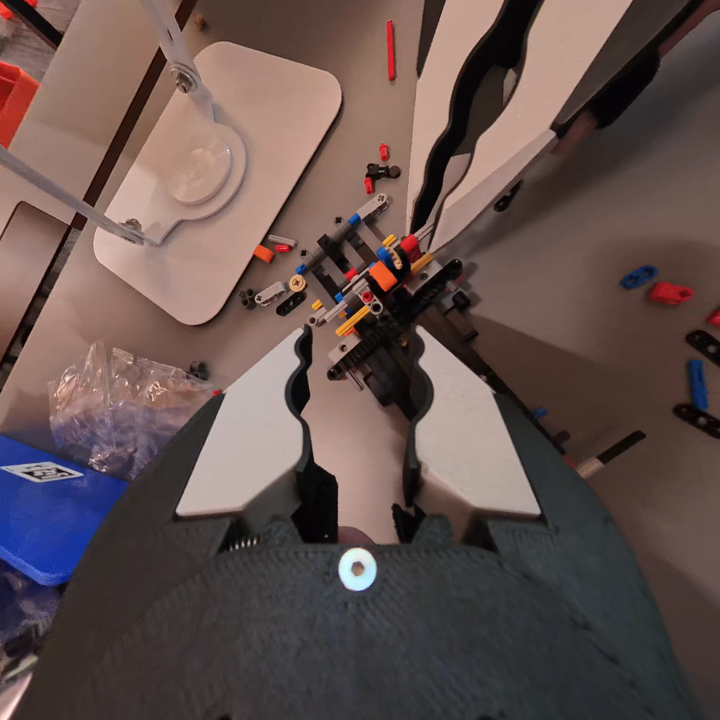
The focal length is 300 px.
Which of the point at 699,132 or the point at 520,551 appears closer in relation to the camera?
the point at 520,551

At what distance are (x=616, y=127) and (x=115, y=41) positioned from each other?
0.47 meters

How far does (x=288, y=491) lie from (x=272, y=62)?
33.7 cm

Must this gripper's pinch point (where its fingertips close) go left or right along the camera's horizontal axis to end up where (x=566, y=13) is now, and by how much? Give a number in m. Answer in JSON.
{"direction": "right", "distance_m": 0.066}

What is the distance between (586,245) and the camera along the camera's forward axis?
6.89 inches

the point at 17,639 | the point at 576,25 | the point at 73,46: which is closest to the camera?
the point at 576,25

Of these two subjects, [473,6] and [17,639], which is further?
[17,639]

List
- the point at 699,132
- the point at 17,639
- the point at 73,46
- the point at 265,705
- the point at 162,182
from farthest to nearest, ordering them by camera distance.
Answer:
the point at 73,46
the point at 162,182
the point at 699,132
the point at 17,639
the point at 265,705

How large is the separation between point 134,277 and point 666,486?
390 millimetres

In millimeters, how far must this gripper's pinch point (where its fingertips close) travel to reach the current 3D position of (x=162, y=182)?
246

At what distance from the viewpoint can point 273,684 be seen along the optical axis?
0.04 m

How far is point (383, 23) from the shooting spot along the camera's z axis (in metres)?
0.23

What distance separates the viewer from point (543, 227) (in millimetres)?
182

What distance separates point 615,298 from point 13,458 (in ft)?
1.41

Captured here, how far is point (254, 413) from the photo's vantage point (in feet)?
0.28

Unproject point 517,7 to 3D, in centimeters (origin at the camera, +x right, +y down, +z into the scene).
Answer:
(5.7, -12.7, 10.9)

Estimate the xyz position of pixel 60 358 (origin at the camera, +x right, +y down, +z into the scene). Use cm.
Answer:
(-27.5, -0.2, 27.8)

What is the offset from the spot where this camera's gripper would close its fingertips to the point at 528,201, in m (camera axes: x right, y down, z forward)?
(0.104, -0.082, 0.035)

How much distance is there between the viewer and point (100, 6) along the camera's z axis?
33.1 cm

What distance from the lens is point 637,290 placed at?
0.17 meters

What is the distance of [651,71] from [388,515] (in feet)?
0.76

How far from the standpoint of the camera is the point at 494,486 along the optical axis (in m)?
0.07

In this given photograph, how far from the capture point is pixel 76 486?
8.20 inches

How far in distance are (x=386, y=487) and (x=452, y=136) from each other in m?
0.19

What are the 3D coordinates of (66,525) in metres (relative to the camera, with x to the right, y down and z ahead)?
(-0.151, 0.085, 0.155)

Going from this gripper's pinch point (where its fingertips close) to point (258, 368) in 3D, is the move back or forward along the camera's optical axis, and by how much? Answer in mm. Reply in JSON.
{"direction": "back", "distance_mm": 49}

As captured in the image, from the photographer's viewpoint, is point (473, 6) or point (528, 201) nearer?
point (473, 6)
